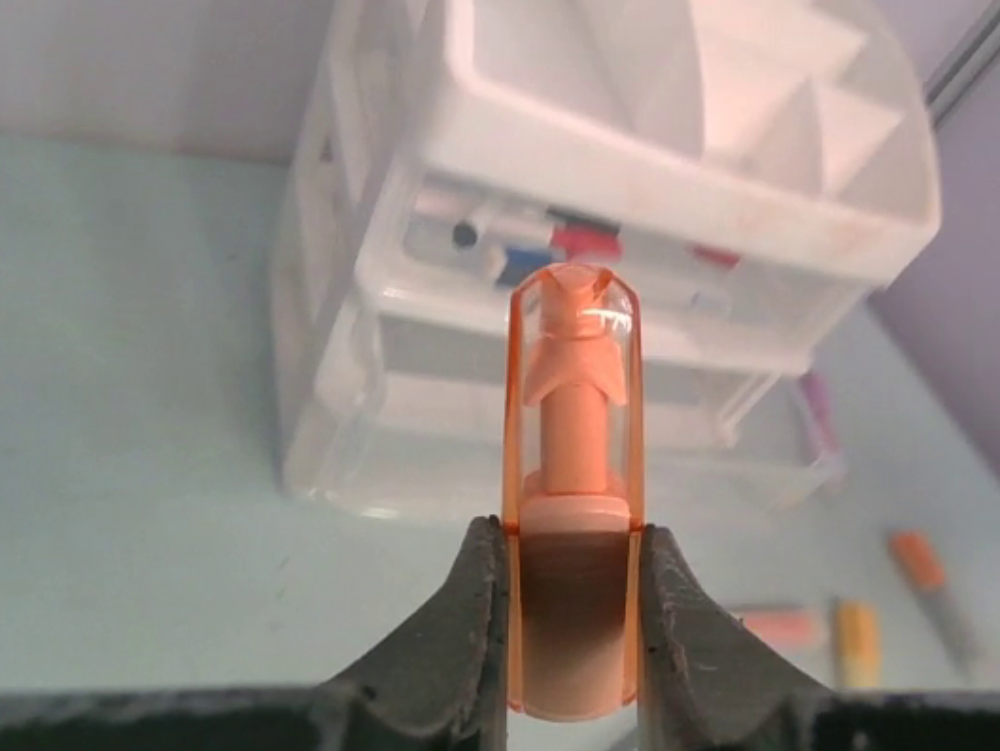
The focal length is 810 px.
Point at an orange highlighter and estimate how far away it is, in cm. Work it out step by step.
Pixel: (575, 388)
Opposite edges: (573, 263), (573, 719)
Apparent size = 719 − 263 = 456 px
Real size ≈ 7.5 cm
Distance = focal length × real size ÷ apparent size = 810 × 7.5 ÷ 456 = 13.3 cm
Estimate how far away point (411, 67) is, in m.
0.259
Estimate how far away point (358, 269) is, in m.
0.304
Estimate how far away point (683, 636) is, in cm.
9.1
